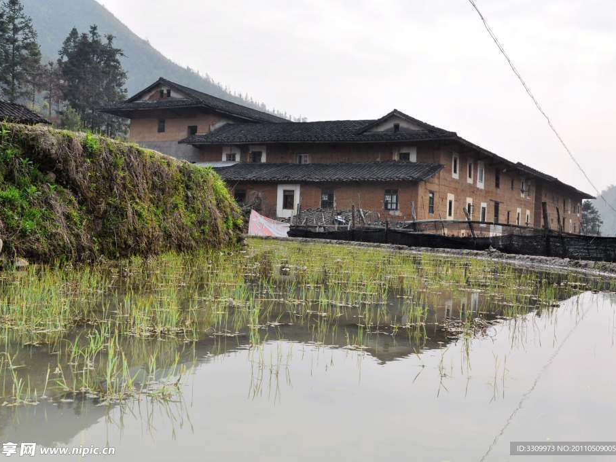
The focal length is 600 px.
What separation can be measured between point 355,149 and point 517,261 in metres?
22.1

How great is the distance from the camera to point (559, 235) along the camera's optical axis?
1724cm

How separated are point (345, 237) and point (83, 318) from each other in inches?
811

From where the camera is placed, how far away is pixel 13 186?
10584mm

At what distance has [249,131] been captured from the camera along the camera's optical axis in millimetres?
42398

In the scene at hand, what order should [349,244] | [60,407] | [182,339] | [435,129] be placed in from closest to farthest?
[60,407], [182,339], [349,244], [435,129]

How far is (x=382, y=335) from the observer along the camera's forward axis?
18.3ft

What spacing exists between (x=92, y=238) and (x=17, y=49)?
54.7 metres

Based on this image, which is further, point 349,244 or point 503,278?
point 349,244

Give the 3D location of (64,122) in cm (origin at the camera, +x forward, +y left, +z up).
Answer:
(5093, 2057, 917)

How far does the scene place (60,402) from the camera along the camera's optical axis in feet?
10.9

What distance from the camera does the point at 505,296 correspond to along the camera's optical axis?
29.3ft

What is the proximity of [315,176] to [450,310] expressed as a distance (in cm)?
2919

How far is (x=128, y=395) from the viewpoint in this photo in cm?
344

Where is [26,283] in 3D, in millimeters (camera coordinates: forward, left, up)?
(7753, 3617, -677)

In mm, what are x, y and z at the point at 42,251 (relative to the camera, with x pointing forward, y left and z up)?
(10291, 4536, -354)

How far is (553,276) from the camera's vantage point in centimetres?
1331

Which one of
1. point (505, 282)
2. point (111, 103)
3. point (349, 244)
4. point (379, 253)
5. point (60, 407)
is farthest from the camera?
point (111, 103)

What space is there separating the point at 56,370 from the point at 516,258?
16.4m

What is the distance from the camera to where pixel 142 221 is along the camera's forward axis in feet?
43.2

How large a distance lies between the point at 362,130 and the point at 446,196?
671cm

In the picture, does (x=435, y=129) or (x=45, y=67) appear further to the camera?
(x=45, y=67)

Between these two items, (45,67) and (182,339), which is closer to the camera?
(182,339)
